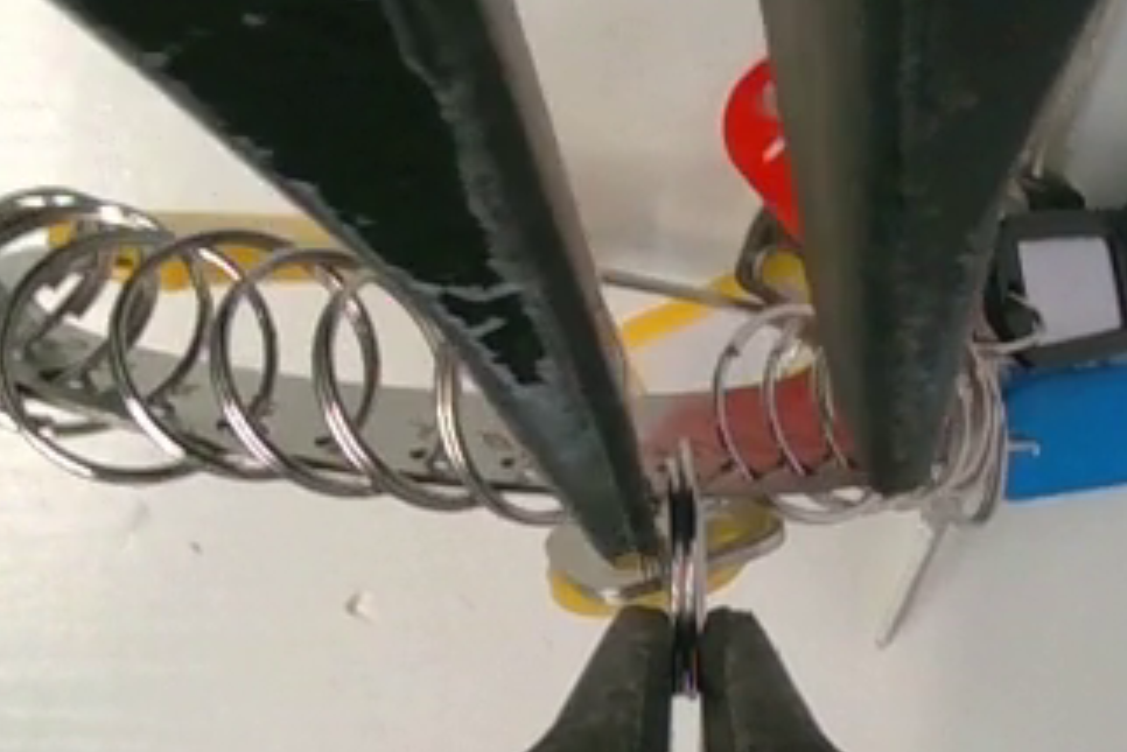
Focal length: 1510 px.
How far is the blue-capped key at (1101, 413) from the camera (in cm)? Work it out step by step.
True span ≈ 2.0 cm
Edges: (1096, 365), (1109, 487)
Span in the image = √((1109 - 1096)² + (487 - 365)²) = 123 px
Distance from the camera = focal length × true span / span in the image = 1510 × 2.0 / 123 = 24.6 cm
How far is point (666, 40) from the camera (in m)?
0.223
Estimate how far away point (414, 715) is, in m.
0.267
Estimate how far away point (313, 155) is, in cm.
7.2
